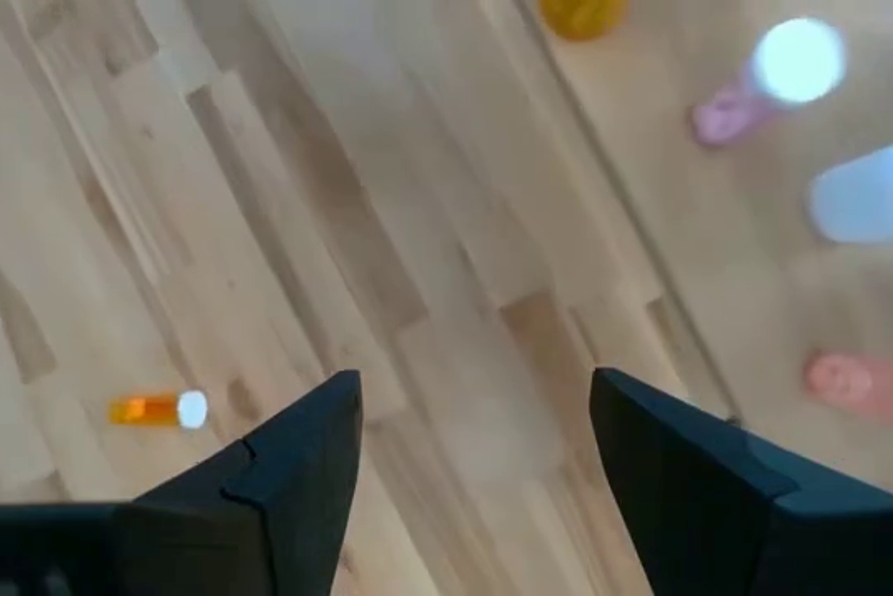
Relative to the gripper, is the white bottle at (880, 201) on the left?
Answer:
No.
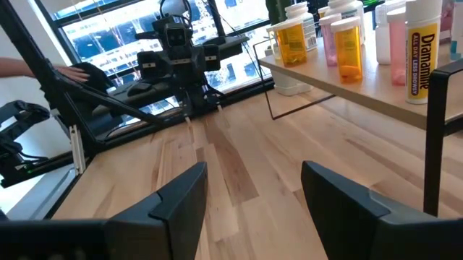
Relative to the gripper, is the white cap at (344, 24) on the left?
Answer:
No.
